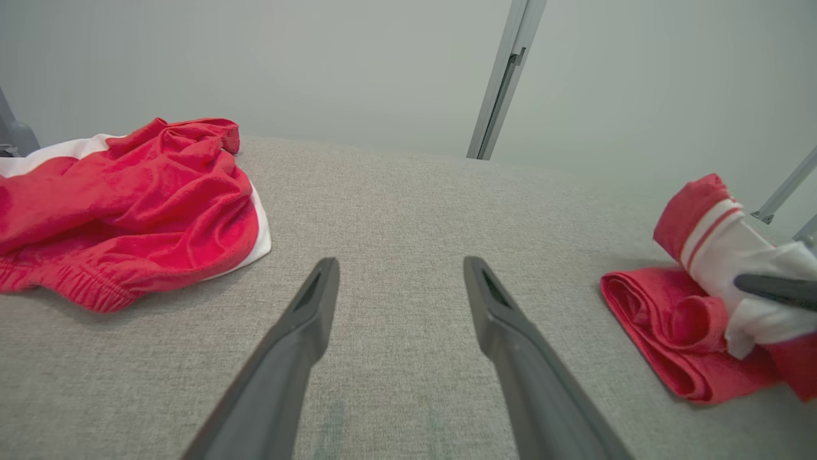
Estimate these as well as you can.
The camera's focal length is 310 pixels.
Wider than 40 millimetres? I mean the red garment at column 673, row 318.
yes
